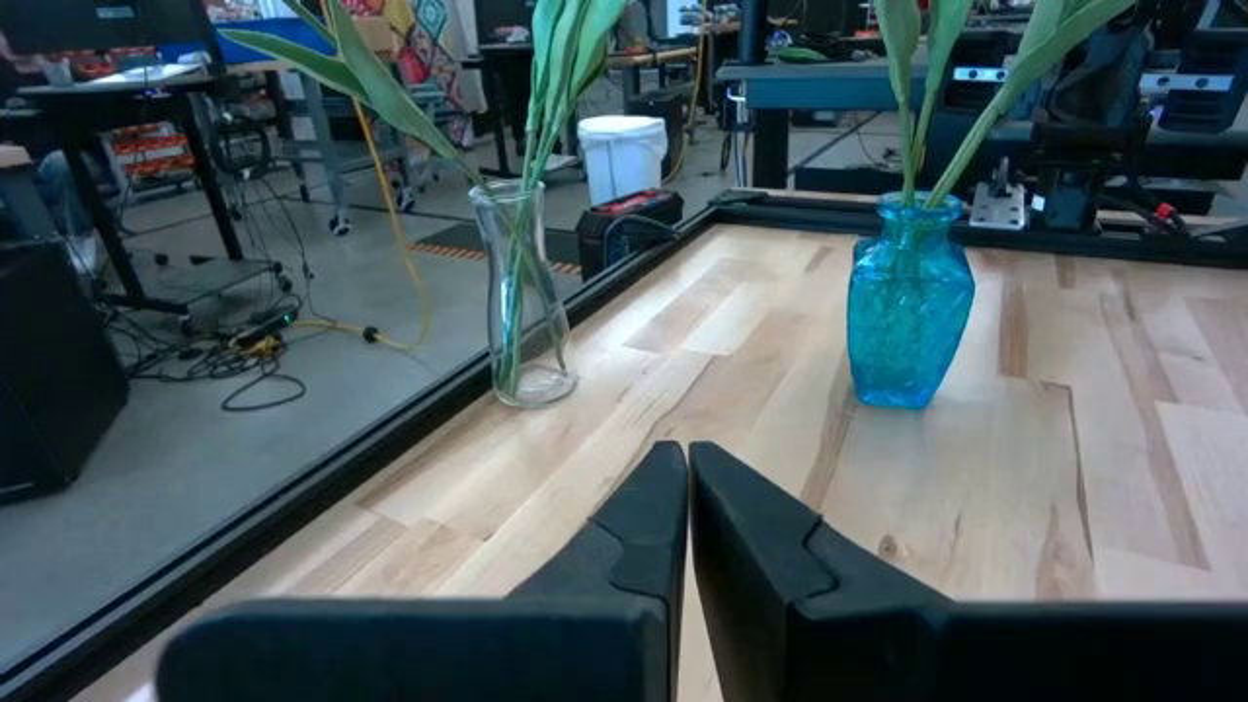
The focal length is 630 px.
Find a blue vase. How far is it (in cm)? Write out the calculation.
Position in the image: (911, 283)
Endpoints: (902, 405), (918, 207)
Apparent size = √((918 - 902)² + (405 - 207)²) = 199 px
Real size ≈ 12.1 cm
Depth = focal length · real size / apparent size = 630 · 12.1 / 199 = 38.3 cm
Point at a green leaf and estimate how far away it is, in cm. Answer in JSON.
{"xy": [322, 67], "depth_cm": 28.4}
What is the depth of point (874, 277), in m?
0.368
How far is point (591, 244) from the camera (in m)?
2.457
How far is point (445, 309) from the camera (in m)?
2.743
